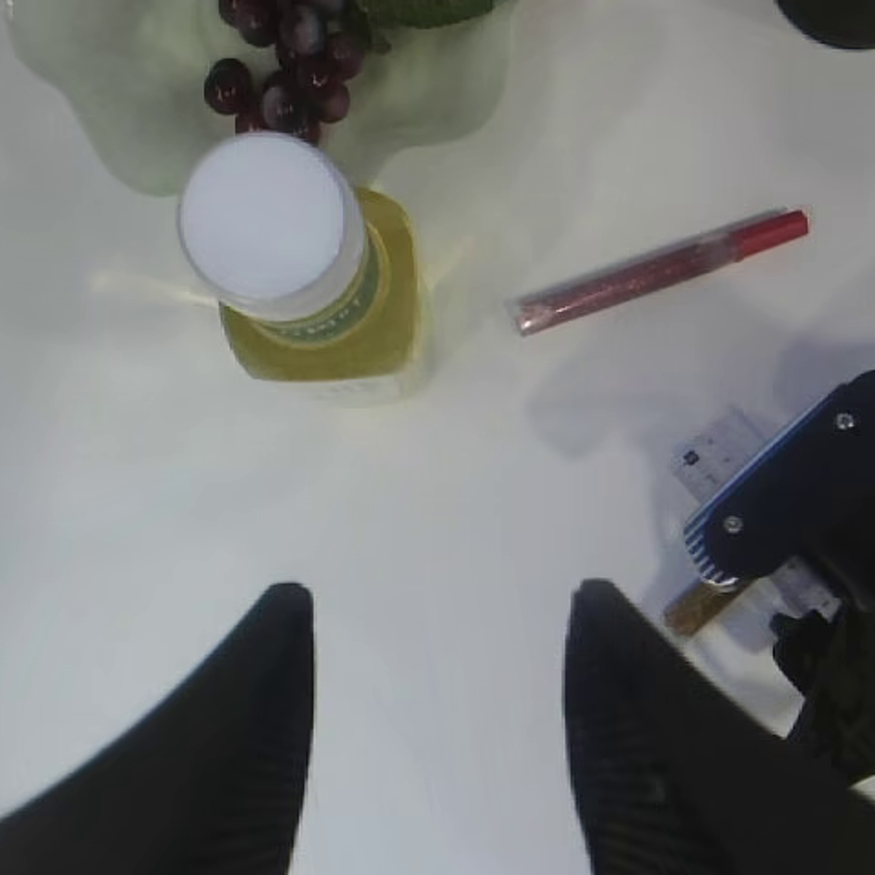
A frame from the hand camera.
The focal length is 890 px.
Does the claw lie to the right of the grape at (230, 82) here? Yes
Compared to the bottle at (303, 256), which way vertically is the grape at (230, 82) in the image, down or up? Up
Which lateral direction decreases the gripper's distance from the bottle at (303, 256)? Left
